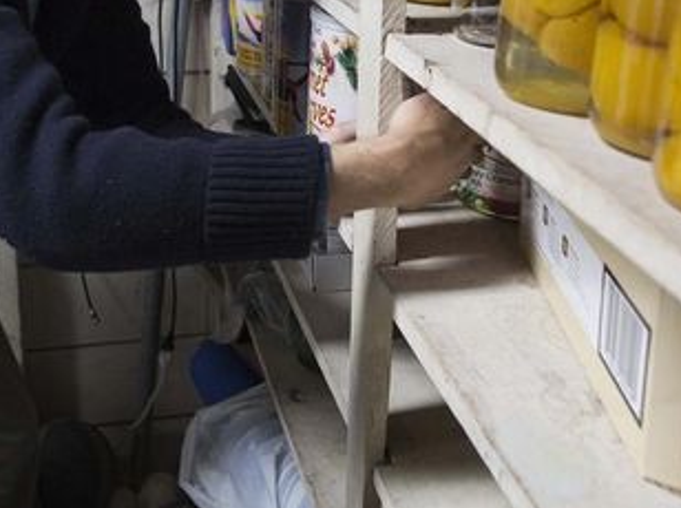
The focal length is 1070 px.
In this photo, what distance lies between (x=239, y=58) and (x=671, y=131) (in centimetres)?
140

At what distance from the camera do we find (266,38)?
1.67m

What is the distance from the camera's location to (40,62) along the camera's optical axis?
1.01 meters

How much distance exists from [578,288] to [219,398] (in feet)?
5.02

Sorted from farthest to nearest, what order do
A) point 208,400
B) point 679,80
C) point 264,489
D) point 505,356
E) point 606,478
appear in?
point 208,400, point 264,489, point 505,356, point 606,478, point 679,80

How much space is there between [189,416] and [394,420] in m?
1.85

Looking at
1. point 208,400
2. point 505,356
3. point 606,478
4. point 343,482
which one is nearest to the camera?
point 606,478

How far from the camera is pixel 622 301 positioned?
729 mm

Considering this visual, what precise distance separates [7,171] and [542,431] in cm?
52

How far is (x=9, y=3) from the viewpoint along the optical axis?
133 centimetres

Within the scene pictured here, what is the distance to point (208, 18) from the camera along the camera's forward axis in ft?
8.32

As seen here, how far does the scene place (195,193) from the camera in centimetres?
96

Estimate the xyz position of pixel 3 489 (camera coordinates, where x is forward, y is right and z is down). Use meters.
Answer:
(1.98, -0.57, 0.40)

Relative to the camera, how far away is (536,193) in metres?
0.99

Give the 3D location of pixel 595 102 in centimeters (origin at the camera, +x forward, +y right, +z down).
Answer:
(62, 15, -9)

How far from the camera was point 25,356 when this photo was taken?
2767 millimetres

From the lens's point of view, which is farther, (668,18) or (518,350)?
(518,350)

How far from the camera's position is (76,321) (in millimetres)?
2783

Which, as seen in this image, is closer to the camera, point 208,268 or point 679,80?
point 679,80

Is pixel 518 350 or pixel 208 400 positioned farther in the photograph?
pixel 208 400

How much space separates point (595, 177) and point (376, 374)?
555mm

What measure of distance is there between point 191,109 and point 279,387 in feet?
3.60

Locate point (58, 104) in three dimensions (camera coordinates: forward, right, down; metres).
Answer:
(0.98, -0.25, -0.13)
